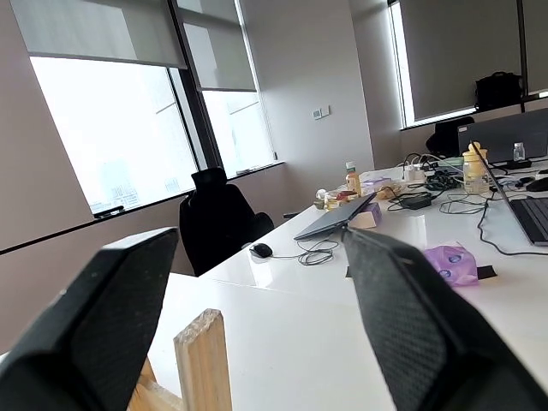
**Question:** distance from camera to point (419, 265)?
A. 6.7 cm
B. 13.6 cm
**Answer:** A

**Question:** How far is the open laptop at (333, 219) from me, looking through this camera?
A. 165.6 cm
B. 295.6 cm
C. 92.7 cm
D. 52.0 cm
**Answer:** C

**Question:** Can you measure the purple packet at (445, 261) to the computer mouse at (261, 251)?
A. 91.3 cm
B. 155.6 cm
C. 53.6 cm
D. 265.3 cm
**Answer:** C

